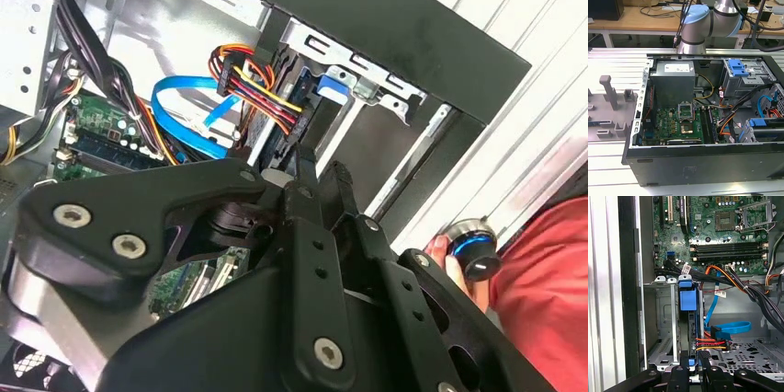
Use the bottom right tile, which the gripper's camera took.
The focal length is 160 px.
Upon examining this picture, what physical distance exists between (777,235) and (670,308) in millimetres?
287

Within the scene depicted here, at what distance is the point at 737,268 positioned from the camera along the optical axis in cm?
35.0

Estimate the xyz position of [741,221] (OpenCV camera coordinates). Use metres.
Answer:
(0.118, -0.155, 0.345)

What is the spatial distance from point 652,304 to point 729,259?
189 millimetres

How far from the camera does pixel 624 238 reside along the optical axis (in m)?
0.207

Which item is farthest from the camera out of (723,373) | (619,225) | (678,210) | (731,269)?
(678,210)

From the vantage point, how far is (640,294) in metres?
0.212

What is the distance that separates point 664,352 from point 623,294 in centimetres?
12.3

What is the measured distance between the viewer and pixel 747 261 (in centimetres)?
34.4

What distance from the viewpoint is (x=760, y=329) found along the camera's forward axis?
1.196ft

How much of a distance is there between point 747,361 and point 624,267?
239mm

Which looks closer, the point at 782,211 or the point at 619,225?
the point at 619,225

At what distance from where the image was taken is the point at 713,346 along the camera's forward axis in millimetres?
221

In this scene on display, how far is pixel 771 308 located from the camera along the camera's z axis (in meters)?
0.271

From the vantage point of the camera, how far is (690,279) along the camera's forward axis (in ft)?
0.716

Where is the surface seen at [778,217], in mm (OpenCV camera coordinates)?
(177, -147, 313)

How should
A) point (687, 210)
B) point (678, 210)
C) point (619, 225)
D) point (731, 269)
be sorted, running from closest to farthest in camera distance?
point (619, 225) → point (687, 210) → point (731, 269) → point (678, 210)

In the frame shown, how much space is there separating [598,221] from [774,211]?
39.8 cm

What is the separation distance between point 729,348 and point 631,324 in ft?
0.447

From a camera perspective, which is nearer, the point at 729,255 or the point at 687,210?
the point at 687,210

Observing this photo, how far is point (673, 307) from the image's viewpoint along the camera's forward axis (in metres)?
0.223

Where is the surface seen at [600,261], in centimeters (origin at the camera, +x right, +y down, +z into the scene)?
(-21.0, -8.0, 39.4)

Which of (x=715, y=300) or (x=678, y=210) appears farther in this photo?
(x=678, y=210)
